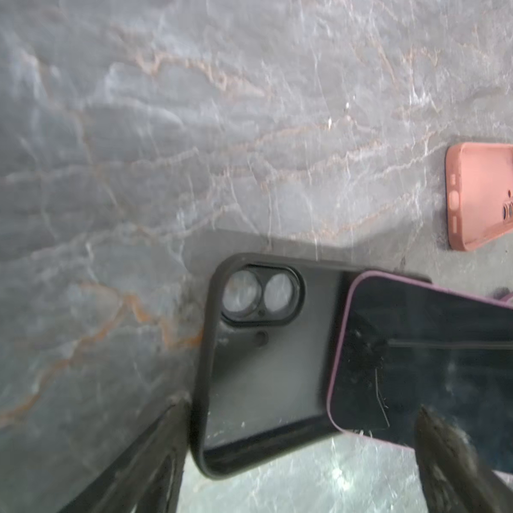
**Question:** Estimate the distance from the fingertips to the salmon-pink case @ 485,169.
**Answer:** 24.8 centimetres

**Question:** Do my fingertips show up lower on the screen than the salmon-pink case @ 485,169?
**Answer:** yes

